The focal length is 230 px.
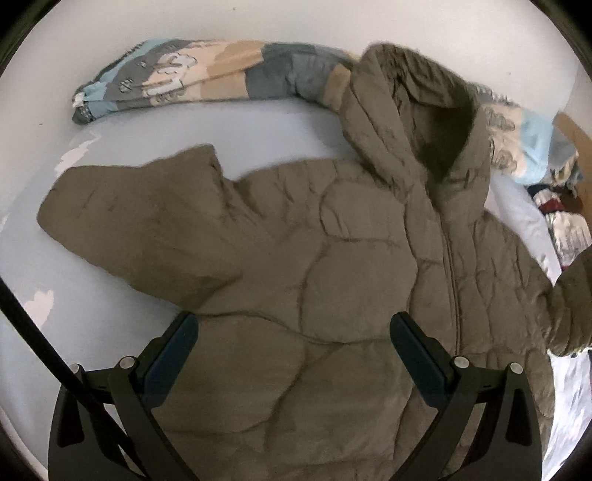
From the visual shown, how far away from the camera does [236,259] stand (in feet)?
0.57

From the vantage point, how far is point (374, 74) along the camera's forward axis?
239mm

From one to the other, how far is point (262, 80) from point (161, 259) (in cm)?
44.7

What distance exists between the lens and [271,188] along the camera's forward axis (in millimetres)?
251

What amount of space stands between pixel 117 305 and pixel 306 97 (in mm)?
540

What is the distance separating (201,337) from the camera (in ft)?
0.47

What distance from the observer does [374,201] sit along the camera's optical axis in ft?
0.82

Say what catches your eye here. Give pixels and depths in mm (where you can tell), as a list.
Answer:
- quilted olive jacket (333, 266): 196 mm
- pale blue bed (80, 314)
- hood (414, 110): 311 mm
- rolled patterned duvet (207, 77): 381 mm
- zip (453, 281): 208 mm

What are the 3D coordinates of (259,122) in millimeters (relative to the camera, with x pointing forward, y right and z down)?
(386, -69, -239)

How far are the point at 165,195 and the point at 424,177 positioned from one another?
1.126 feet

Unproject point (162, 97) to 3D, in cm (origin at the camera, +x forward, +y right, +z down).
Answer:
(40.6, -33.3, -37.6)

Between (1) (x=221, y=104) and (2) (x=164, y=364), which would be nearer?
(2) (x=164, y=364)

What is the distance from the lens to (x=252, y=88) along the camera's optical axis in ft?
1.34

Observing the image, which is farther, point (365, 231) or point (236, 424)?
point (365, 231)

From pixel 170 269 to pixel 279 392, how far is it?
11.6 cm

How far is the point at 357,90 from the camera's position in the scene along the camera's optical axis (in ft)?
0.83

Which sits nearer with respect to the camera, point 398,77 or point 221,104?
point 398,77

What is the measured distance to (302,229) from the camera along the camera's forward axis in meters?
0.22
